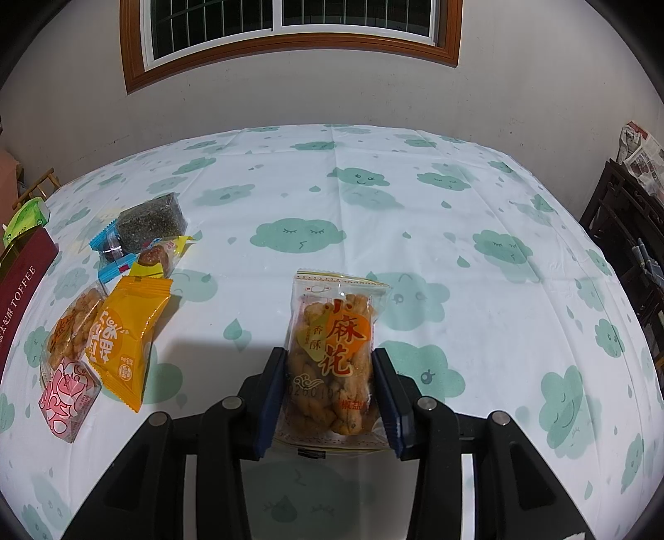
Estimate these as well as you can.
<question>How far are pixel (151,436) and pixel (454,126) from each other in inches? Roughly is fine.</question>
<answer>Approximately 53 inches.</answer>
<question>Say whether pixel (278,160) is located less than 30 inches from the camera that shot this.</question>
<answer>yep</answer>
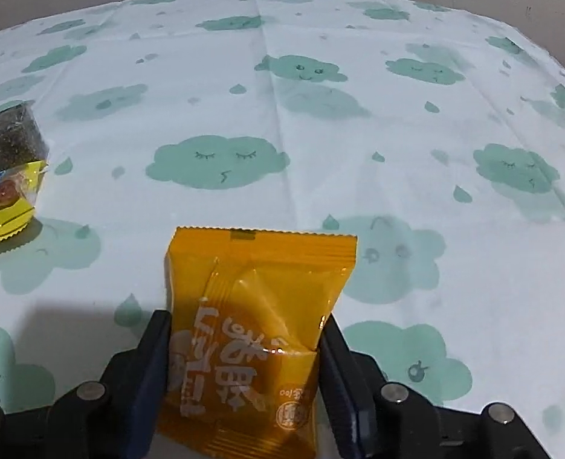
<question>How far are pixel (46,23) and pixel (311,438) from each other in inches? Roughly is fine.</question>
<answer>Approximately 21 inches.</answer>
<question>Say whether pixel (341,41) is located less than 5.9 inches from the camera that shot this.</question>
<answer>nope</answer>
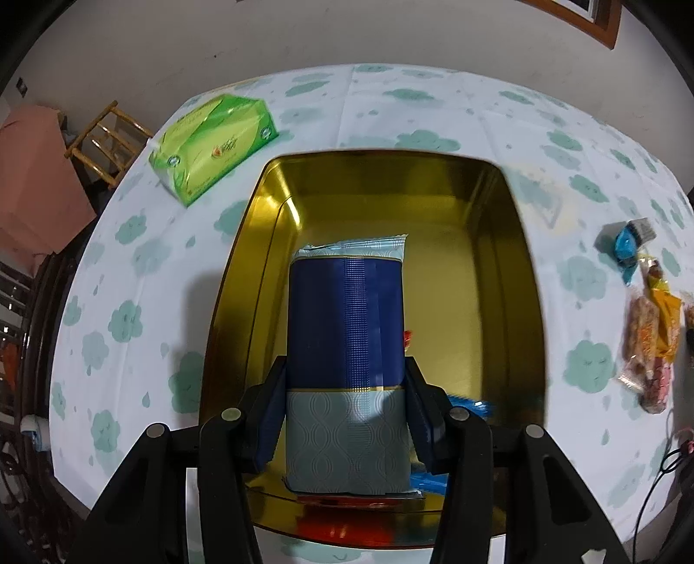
<question>How far are pixel (299,457) and pixel (378,239) from each other in inches? Roughly is fine.</question>
<answer>Approximately 4 inches.</answer>
<question>Say whether pixel (290,418) is located less than 6 inches from the camera that shot this.</question>
<answer>yep</answer>
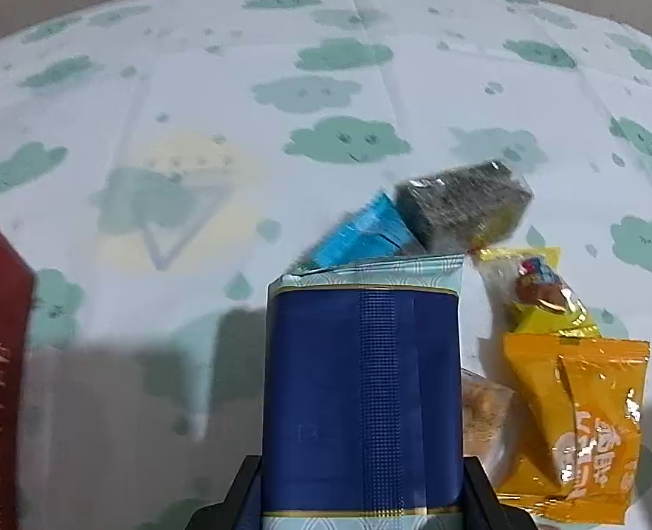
<question>How far are pixel (499,172) and pixel (238,438) from each other in inches? Roughly is fine.</question>
<answer>Approximately 6 inches.</answer>
<question>Say whether pixel (478,240) is located less than 10 inches from the camera that shot this.</question>
<answer>yep</answer>
